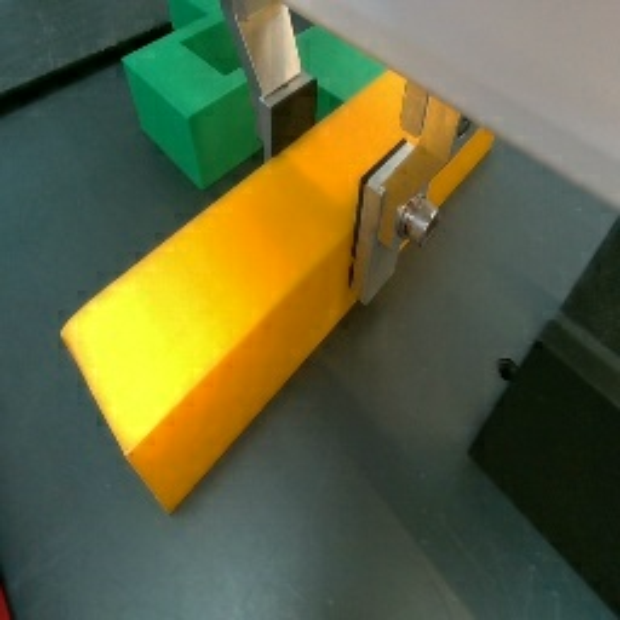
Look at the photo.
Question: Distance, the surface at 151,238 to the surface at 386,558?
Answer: approx. 137 mm

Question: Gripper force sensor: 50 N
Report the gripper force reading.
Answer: The gripper force reading is 50 N.

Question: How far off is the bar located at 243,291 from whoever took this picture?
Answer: approx. 105 mm

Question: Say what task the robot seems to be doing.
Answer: gripping a yellow block

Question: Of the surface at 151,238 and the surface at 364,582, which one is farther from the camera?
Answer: the surface at 151,238

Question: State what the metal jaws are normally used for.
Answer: grasping and holding objects

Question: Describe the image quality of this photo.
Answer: slightly soft and low-resolution

